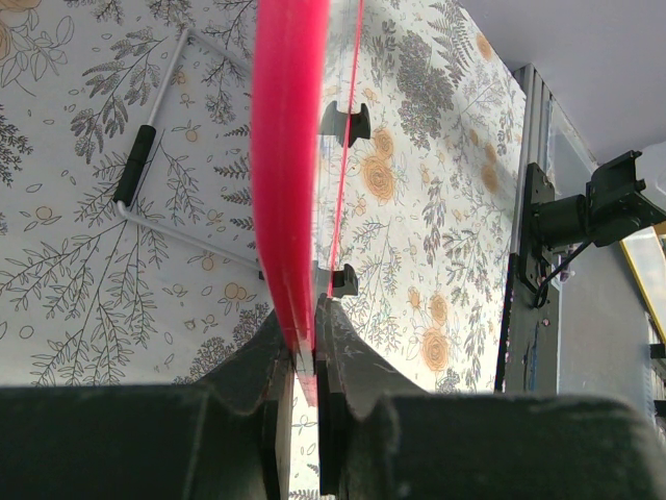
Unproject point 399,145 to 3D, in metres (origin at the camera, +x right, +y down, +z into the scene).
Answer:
(0.067, -0.107, 0.461)

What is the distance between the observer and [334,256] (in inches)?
13.99

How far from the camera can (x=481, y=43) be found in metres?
0.65

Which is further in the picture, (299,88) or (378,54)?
(378,54)

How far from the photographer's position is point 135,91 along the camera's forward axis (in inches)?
11.01

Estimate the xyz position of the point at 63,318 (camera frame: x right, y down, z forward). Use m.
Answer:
(-0.140, 0.036, 0.226)

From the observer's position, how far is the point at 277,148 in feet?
0.22

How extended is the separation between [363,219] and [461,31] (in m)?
0.38

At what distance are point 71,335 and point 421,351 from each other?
0.29 m

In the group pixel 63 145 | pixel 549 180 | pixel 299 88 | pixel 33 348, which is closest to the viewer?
pixel 299 88

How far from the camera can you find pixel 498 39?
0.75 m

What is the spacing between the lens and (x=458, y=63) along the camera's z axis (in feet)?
1.94

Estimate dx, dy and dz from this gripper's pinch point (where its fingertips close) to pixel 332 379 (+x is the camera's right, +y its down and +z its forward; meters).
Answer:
(0.008, 0.003, -0.070)

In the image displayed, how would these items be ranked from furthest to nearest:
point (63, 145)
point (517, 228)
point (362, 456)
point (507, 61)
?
point (507, 61) → point (517, 228) → point (63, 145) → point (362, 456)

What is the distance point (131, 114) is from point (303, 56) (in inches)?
9.86

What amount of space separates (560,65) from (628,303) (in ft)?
1.48

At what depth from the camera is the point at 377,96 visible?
45.4 cm

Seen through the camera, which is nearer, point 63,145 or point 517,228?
point 63,145

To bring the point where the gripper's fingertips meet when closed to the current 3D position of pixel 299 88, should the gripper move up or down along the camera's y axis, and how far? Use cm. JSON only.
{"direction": "up", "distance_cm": 4.4}

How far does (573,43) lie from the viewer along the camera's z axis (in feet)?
2.40

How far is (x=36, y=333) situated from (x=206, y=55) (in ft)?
0.72

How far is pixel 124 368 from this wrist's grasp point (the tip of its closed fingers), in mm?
148

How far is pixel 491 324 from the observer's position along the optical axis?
50.9 cm

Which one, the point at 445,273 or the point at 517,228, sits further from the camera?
the point at 517,228

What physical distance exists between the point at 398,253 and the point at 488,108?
0.32 meters

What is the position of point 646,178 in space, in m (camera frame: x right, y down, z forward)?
(0.349, -0.079, 0.507)

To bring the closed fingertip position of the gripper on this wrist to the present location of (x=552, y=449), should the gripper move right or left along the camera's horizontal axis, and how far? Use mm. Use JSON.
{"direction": "right", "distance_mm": 23}
